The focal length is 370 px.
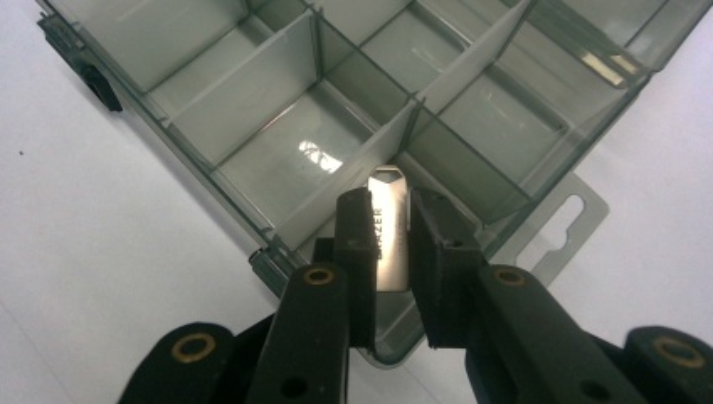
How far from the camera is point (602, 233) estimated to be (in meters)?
0.149

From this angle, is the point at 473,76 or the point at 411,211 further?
the point at 473,76

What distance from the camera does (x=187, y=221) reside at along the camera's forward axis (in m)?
0.146

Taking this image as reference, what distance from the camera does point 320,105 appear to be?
0.522ft

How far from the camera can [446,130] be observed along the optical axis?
0.377 feet

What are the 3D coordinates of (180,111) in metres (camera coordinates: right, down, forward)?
(-0.054, -0.028, 0.112)

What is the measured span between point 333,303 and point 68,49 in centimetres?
13.5

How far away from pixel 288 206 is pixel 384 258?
67 mm

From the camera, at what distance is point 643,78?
12.4 cm

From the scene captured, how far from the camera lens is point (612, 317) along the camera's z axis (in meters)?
0.141

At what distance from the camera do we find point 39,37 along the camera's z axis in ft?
0.545

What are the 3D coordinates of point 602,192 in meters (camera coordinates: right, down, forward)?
(0.104, -0.004, 0.153)

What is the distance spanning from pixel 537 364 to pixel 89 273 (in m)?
0.157

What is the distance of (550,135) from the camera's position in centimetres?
15.9

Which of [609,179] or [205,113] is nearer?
[205,113]

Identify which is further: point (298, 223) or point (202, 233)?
point (202, 233)

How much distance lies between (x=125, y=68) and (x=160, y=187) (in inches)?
1.89

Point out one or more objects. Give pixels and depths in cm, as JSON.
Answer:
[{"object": "box", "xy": [254, 101], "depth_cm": 13.7}]
